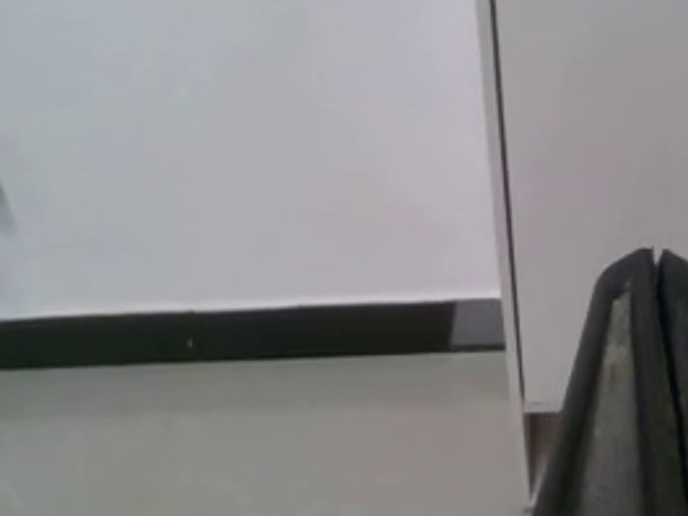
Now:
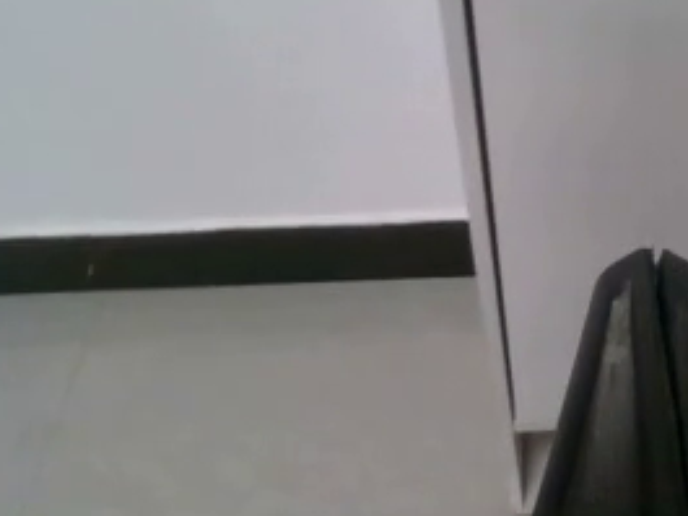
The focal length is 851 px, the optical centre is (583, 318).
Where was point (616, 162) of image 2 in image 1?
[594, 176]
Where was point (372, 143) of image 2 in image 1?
[419, 236]
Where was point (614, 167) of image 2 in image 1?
[592, 180]
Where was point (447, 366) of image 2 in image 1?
[471, 413]
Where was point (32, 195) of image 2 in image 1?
[158, 278]
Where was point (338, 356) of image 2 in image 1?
[383, 406]
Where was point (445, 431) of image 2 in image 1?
[468, 458]
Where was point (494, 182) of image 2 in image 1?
[517, 190]
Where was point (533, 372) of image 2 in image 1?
[541, 353]
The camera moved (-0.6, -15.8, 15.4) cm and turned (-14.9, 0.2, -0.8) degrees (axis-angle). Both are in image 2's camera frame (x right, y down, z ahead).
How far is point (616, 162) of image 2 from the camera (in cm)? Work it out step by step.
Match in image 1: (594, 176)
Lens distortion: small
With the camera's turn undone = (594, 176) rotated by (14.9, -0.2, 0.8) degrees = (596, -67)
Shift in y = -67 - 162 = -229 px
Pixels from centre = -67 - 318 = -385 px
Depth = (focal length · move down - pixels from centre · move ahead) / shift = (851 · (-15.8) - (-385) · 15.4) / (-229) = (-13445.8 - (-5929)) / (-229) = -7516.8 / (-229) = 32.8 cm
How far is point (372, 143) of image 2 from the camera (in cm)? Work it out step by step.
Match in image 1: (419, 236)
Lens distortion: small
With the camera's turn undone = (419, 236) rotated by (14.9, -0.2, 0.8) degrees = (408, -1)
Shift in y = -1 - 143 = -144 px
Pixels from centre = -1 - 318 = -319 px
Depth = (focal length · move down - pixels from centre · move ahead) / shift = (851 · (-15.8) - (-319) · 15.4) / (-144) = (-13445.8 - (-4912.6)) / (-144) = -8533.2 / (-144) = 59.3 cm
